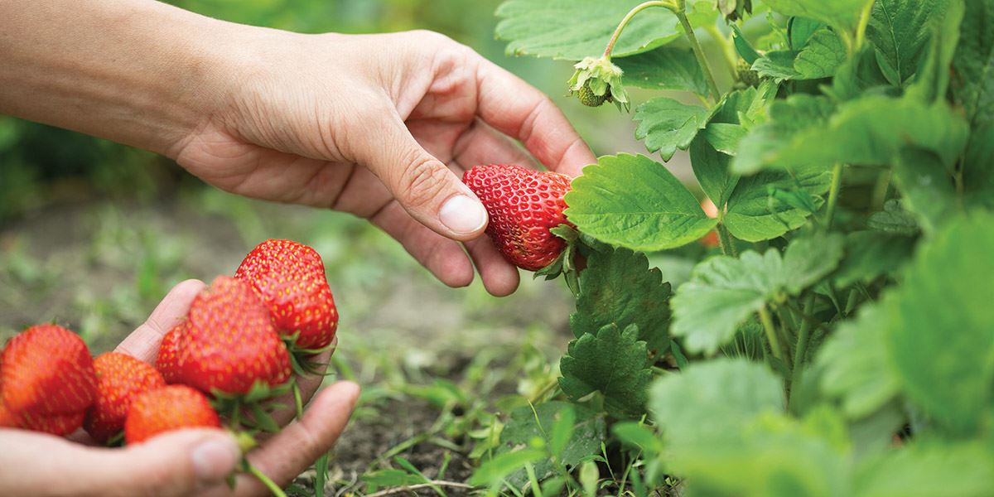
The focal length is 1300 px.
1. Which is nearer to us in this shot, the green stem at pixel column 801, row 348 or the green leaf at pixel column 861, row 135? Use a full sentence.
Of the green stem at pixel column 801, row 348 and the green leaf at pixel column 861, row 135, the one in front from the camera's view is the green leaf.
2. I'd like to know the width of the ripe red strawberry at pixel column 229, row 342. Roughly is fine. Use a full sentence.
A gripper closing on the ripe red strawberry at pixel column 229, row 342 needs an opening of about 4 centimetres.
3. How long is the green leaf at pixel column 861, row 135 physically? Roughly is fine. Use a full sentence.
The longest visible dimension of the green leaf at pixel column 861, row 135 is 7 centimetres.
